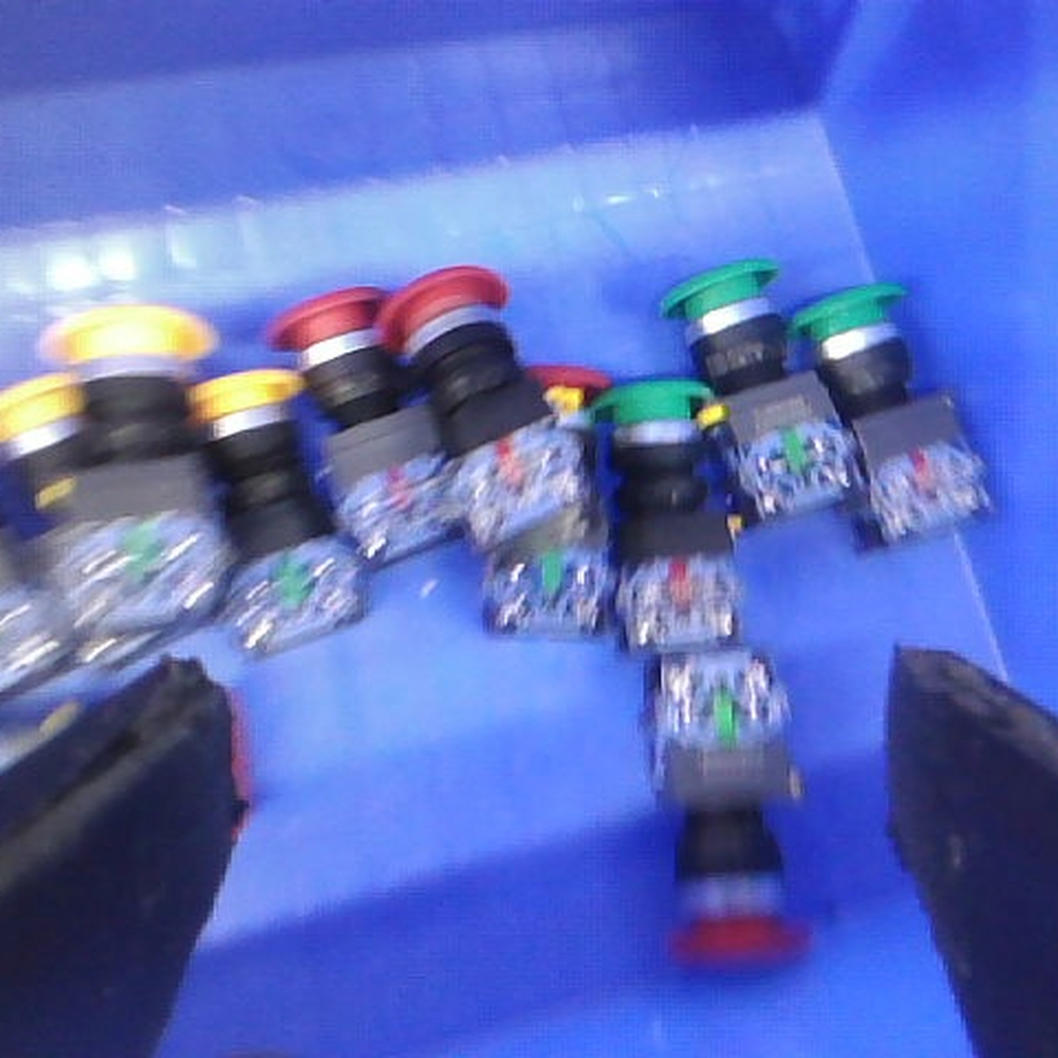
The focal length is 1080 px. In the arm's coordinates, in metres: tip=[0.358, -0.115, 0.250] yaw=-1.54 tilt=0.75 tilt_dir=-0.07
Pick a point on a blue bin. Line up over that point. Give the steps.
Blue bin: at (448, 887)
Spot straight below the gripper: (451, 879)
Error right in the picture ≈ 0.000 m
Error up in the picture ≈ -0.002 m
Picture right, in the arm's axes = (cos(yaw), sin(yaw)) = (cos(-1.54), sin(-1.54)) = (0.031, -1.000)
Picture up, in the arm's axes = (-sin(yaw), cos(yaw)) = (1.000, 0.031)
Move = error right × picture right + error up × picture up = 0.000 × (0.031, -1.000) + (-0.002) × (1.000, 0.031) = (-0.002, 0.000) m
New position = tip + move = (0.358, -0.115) + (-0.002, 0.000) = (0.356, -0.115) m
Length of the move = √((-0.002)² + 0.000²) = 0.002 m
Already lined up (within 0.02 m)? 0.002 < 0.02, so yes
